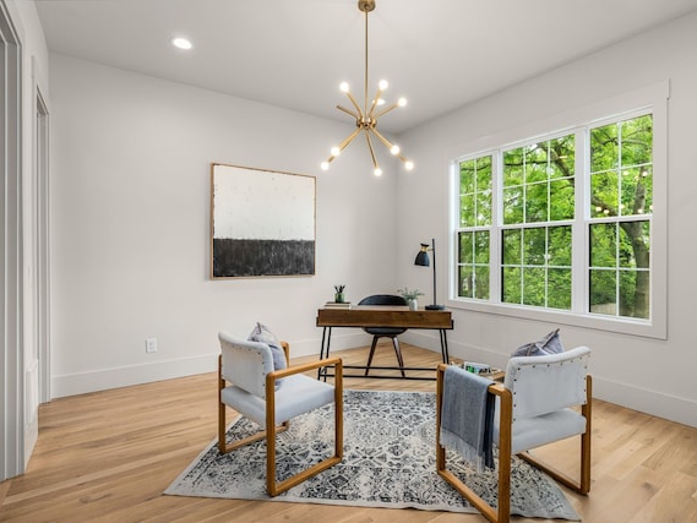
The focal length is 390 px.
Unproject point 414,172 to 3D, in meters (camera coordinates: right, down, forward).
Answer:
(0.89, -1.19, 5.21)

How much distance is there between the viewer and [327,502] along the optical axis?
194 cm

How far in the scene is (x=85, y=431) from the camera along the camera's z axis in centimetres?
278

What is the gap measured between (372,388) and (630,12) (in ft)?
11.6

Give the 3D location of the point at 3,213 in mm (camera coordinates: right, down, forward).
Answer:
(-1882, -261, 2200)

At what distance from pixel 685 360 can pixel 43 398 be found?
501 cm

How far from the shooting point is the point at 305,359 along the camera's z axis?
4607 mm

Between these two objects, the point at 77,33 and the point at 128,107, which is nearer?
the point at 77,33

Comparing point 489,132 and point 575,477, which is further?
point 489,132

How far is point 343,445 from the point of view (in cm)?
248

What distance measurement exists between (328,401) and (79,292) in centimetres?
262

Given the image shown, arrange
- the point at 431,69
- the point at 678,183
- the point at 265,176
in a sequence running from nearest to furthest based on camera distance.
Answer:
1. the point at 678,183
2. the point at 431,69
3. the point at 265,176

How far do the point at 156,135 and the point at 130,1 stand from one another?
4.28ft

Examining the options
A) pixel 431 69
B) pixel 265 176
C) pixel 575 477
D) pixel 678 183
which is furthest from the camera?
pixel 265 176

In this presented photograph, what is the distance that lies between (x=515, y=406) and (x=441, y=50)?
2.85 metres

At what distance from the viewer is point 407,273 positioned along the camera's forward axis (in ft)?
17.4

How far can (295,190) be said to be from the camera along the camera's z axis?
4.61 meters

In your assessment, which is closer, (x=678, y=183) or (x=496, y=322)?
(x=678, y=183)

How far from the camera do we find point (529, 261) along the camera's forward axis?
155 inches

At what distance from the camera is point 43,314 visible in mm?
3278

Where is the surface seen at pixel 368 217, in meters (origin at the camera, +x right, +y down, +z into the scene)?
(0.27, -0.59, 5.25)

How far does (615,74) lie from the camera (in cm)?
315

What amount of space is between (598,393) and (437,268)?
6.93 ft
